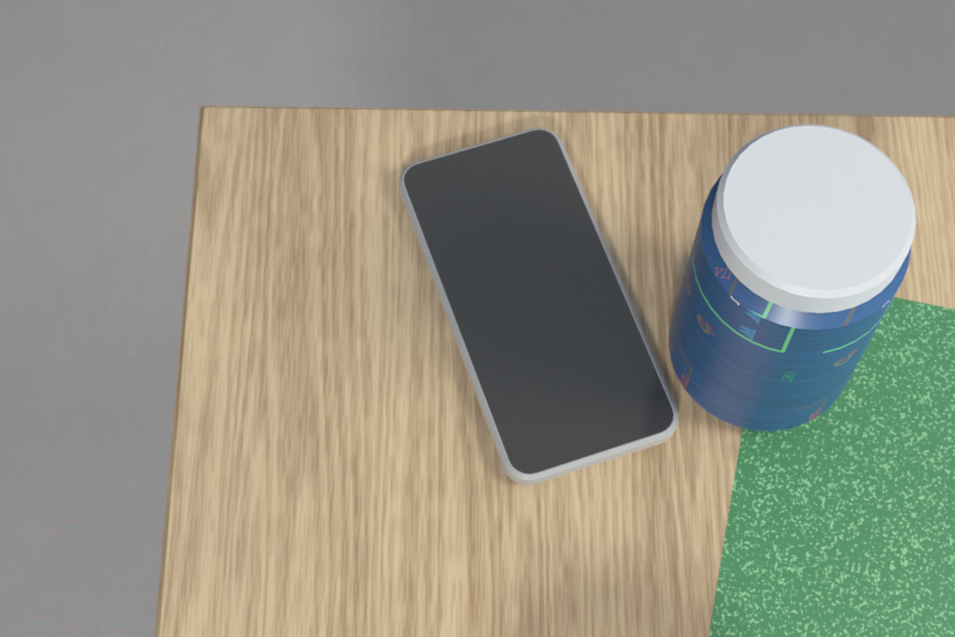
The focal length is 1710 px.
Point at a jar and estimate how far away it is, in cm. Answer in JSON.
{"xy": [789, 275], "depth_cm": 56.1}
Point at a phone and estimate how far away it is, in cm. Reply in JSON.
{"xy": [536, 306], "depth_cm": 67.6}
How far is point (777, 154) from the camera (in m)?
0.58
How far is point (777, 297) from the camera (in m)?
0.57
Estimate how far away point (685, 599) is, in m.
0.64
